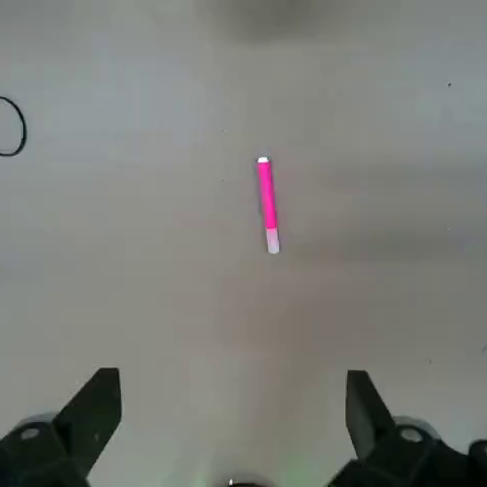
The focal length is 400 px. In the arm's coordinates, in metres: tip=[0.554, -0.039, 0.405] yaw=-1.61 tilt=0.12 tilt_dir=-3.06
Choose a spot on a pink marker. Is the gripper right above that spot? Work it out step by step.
Pink marker: at (265, 169)
Spot straight below the gripper: (251, 214)
Error right in the image ≈ 0.019 m
Error up in the image ≈ 0.062 m
Image right, in the arm's axes = (cos(yaw), sin(yaw)) = (cos(-1.61), sin(-1.61)) = (-0.039, -0.999)
Image up, in the arm's axes = (-sin(yaw), cos(yaw)) = (0.999, -0.039)
Move = error right × image right + error up × image up = 0.019 × (-0.039, -0.999) + 0.062 × (0.999, -0.039) = (0.061, -0.021) m
Target = tip + move = (0.554, -0.039) + (0.061, -0.021) = (0.615, -0.060) m
Distance to move = √(0.061² + (-0.021)²) = 0.065 m
Lined up (within 0.02 m)? 0.065 ≥ 0.02, so no
